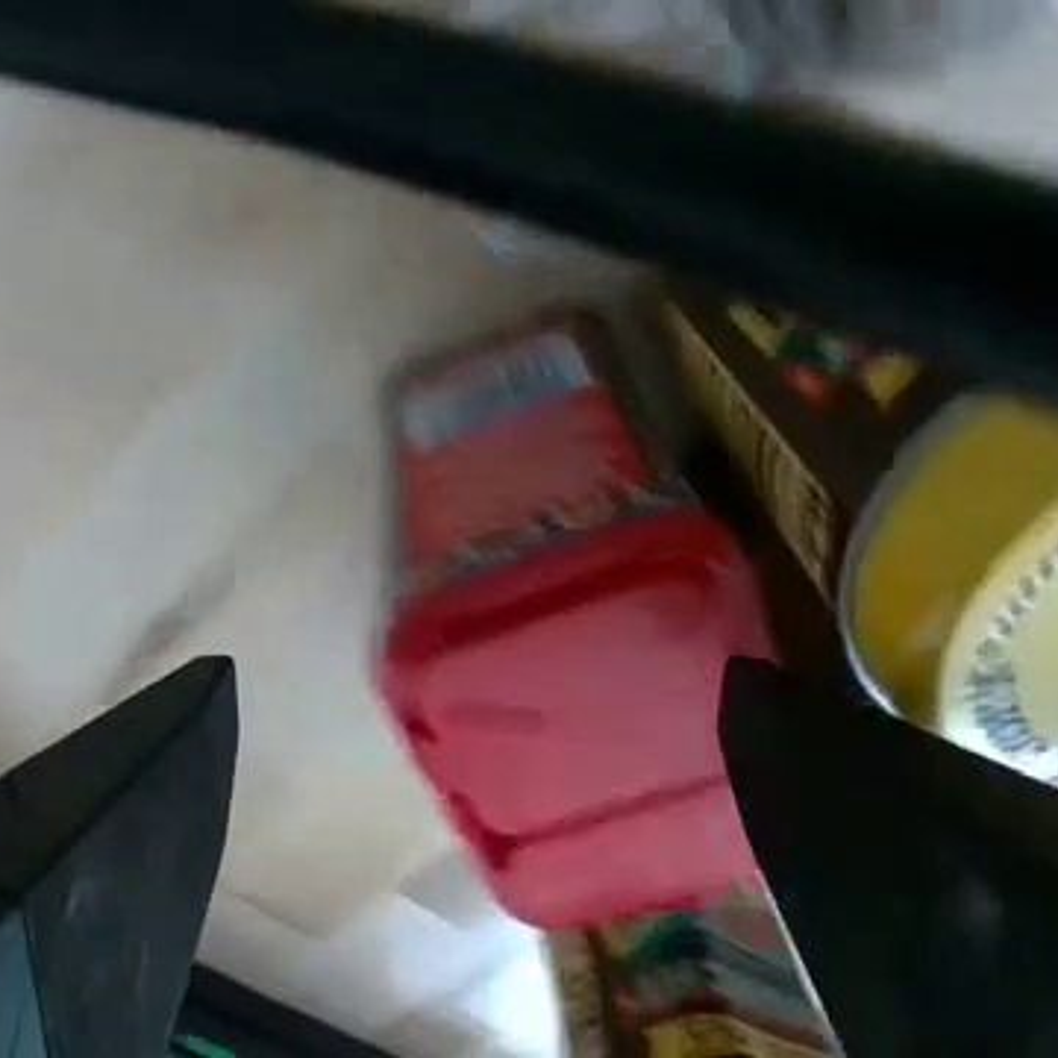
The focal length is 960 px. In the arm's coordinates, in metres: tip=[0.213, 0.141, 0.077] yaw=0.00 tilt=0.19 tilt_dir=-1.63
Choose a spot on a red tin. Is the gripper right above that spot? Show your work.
Red tin: pixel (568, 662)
Where the gripper would land: (480, 655)
Error right in the image ≈ 0.011 m
Error up in the image ≈ 0.000 m
Image right, in the arm's axes = (cos(yaw), sin(yaw)) = (cos(0.00), sin(0.00)) = (1.000, 0.000)
Image up, in the arm's axes = (-sin(yaw), cos(yaw)) = (0.000, 1.000)
Move = error right × image right + error up × image up = 0.011 × (1.000, 0.000) + 0.000 × (0.000, 1.000) = (0.011, 0.000) m
New position = tip + move = (0.213, 0.141) + (0.011, 0.000) = (0.224, 0.141) m
Distance to move = √(0.011² + 0.000²) = 0.011 m
Lined up (within 0.02 m)? 0.011 < 0.02, so yes
